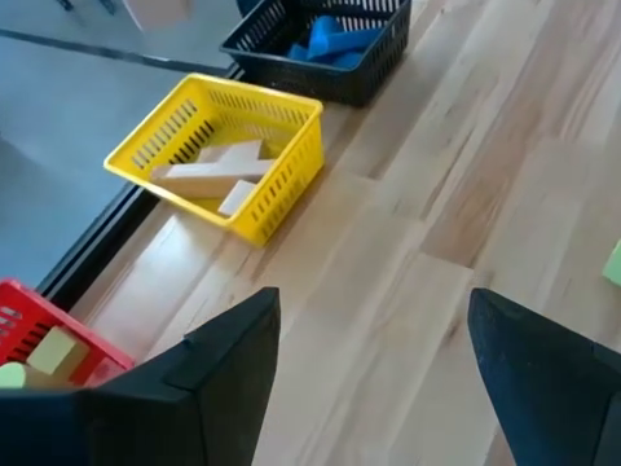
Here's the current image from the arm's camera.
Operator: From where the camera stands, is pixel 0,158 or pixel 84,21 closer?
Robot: pixel 0,158
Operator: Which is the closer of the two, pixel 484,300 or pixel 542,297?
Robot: pixel 484,300
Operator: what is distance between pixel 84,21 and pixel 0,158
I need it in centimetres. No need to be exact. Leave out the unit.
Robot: 125
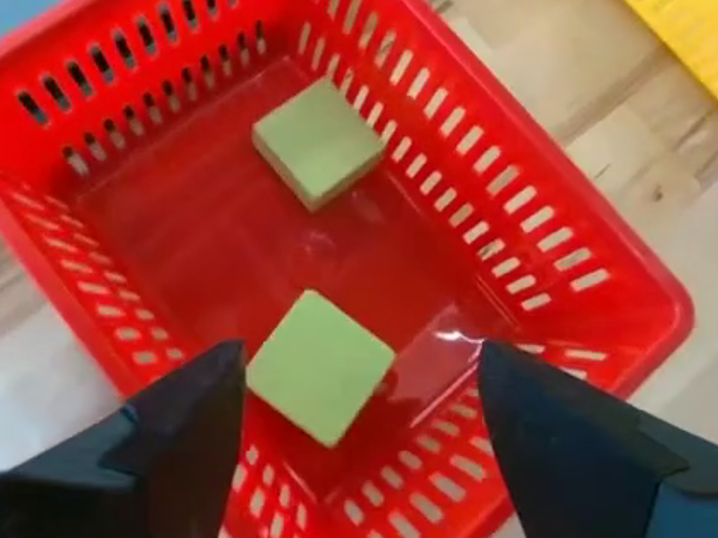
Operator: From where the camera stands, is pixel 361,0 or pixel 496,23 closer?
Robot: pixel 361,0
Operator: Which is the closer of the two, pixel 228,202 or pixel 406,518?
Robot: pixel 406,518
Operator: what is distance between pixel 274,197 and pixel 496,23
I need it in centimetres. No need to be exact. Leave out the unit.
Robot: 11
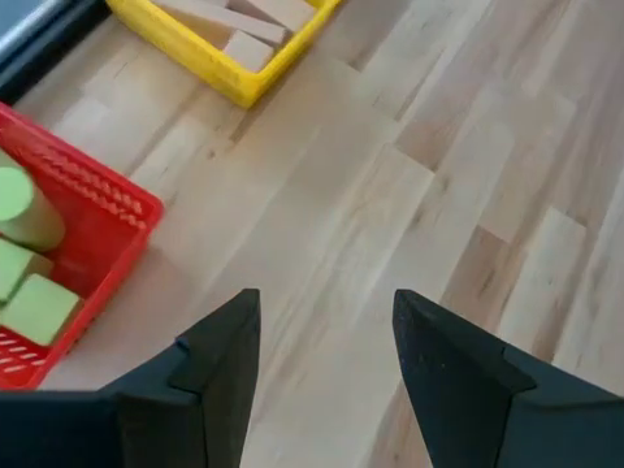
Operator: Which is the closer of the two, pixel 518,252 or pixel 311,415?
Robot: pixel 311,415
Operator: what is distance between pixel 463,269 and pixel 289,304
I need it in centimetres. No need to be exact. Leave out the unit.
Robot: 13
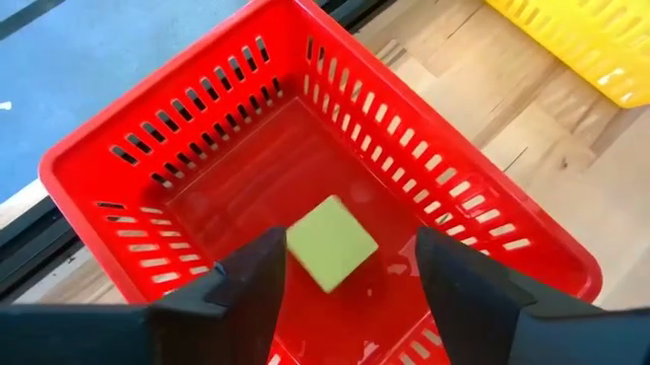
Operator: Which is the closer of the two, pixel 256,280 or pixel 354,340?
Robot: pixel 256,280
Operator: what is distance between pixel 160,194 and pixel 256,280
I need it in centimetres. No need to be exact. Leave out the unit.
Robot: 11
